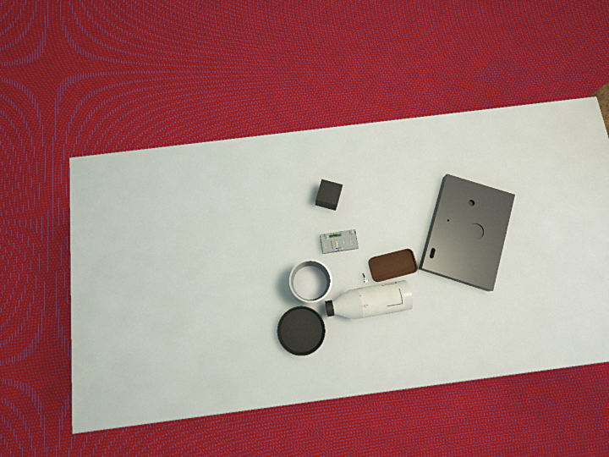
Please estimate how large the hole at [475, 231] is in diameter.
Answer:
3cm
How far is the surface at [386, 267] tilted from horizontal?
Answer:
0 degrees
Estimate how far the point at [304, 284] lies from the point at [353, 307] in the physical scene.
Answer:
11cm
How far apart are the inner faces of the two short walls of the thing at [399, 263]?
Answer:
9cm
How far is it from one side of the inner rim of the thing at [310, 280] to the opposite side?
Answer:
7cm
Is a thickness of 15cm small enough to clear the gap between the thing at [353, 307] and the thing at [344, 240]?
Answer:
Nope
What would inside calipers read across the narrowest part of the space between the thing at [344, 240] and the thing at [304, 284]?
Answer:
3cm
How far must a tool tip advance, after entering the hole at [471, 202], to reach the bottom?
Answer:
1cm
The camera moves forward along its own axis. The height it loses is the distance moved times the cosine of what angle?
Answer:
11 degrees
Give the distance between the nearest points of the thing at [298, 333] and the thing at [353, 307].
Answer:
1cm
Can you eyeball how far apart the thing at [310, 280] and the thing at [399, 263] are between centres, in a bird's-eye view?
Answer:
17cm
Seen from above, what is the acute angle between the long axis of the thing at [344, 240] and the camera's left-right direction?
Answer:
8 degrees
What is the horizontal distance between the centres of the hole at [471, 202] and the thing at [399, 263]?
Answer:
20cm
